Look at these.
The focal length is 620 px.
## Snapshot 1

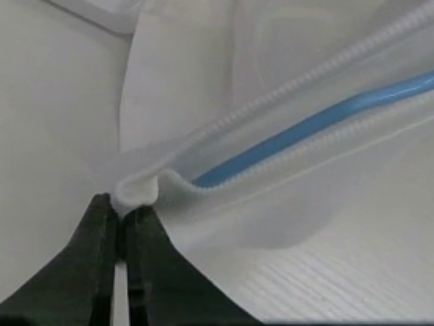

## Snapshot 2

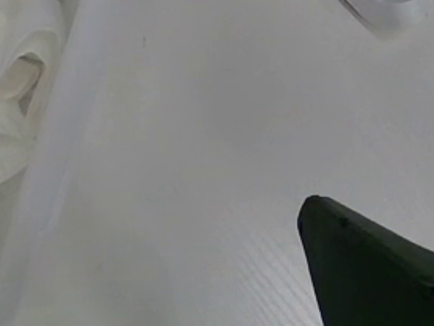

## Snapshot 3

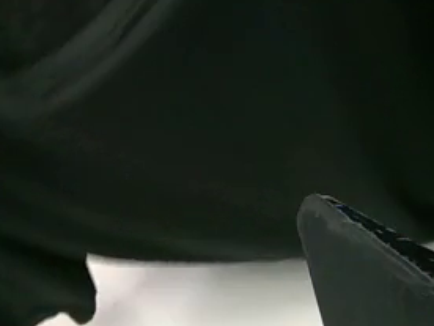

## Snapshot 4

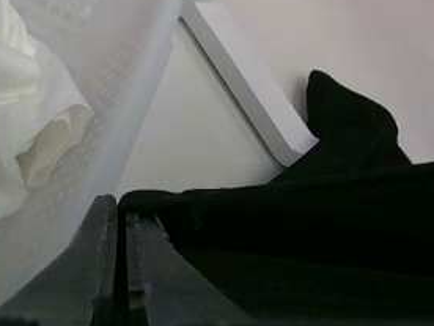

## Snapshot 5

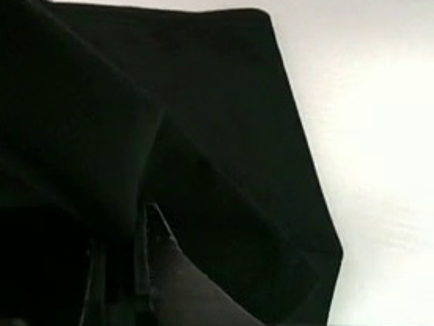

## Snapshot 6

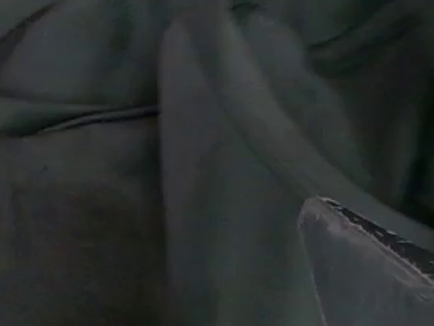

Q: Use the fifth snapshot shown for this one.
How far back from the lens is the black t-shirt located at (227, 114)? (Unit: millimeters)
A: Roughly 380 millimetres.
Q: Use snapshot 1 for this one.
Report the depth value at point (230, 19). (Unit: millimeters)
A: The camera is 377 millimetres from point (230, 19).
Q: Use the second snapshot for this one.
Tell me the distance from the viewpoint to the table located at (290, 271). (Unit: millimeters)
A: Roughly 332 millimetres from the viewpoint.
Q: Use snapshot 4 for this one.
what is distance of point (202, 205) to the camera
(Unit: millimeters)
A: Depth: 149 millimetres.
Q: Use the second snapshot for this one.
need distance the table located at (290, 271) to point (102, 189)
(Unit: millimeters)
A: Close to 109 millimetres.
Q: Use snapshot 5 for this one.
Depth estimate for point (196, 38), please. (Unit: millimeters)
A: Estimated at 406 millimetres.
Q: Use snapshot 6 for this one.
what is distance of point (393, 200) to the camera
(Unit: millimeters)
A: Depth: 182 millimetres.
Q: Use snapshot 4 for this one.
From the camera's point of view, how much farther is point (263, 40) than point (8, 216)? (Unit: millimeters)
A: by 156 millimetres
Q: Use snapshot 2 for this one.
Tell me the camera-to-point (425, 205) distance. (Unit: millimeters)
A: About 346 millimetres.
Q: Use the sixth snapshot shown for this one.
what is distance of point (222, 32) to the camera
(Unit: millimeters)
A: About 173 millimetres from the camera.
